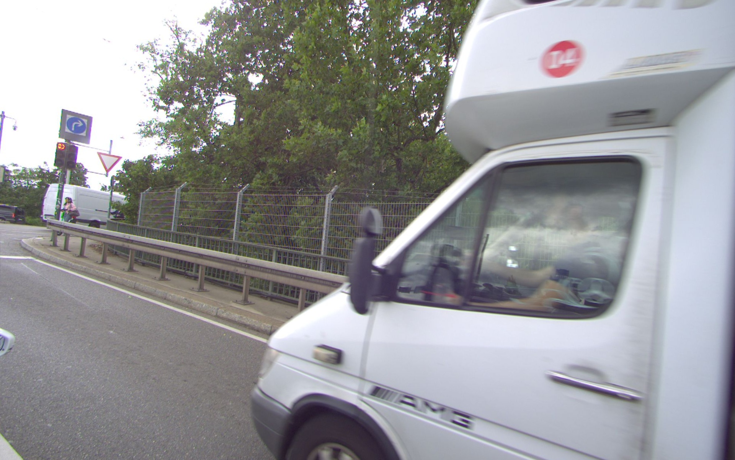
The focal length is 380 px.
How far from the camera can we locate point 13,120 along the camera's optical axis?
22708 millimetres

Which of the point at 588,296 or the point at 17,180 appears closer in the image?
the point at 588,296

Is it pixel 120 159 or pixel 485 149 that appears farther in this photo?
pixel 120 159

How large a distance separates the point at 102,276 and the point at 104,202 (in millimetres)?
18584

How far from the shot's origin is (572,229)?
1412 mm

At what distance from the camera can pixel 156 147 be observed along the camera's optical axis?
65.3 ft

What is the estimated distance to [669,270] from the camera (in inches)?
47.5

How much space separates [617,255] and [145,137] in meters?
23.0

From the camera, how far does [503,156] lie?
194cm

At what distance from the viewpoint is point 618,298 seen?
57.2 inches

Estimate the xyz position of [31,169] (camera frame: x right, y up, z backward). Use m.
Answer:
(-42.27, 8.50, -47.30)

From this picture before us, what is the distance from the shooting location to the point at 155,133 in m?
20.5

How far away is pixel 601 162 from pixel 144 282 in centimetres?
836

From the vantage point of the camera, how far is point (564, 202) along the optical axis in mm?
1460

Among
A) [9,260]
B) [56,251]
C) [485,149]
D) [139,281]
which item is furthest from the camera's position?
[56,251]

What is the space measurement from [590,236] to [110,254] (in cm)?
1356

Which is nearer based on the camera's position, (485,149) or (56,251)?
(485,149)

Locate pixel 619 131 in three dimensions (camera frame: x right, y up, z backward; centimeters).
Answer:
(86, 36, -130)

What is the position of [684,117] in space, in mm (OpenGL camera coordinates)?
(1066, 398, -1278)

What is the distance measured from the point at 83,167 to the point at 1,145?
24.4m

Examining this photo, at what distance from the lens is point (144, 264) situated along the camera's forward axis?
994cm

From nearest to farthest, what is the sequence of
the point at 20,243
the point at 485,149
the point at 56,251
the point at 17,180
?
the point at 485,149 < the point at 56,251 < the point at 20,243 < the point at 17,180

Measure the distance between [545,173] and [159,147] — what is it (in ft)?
71.6
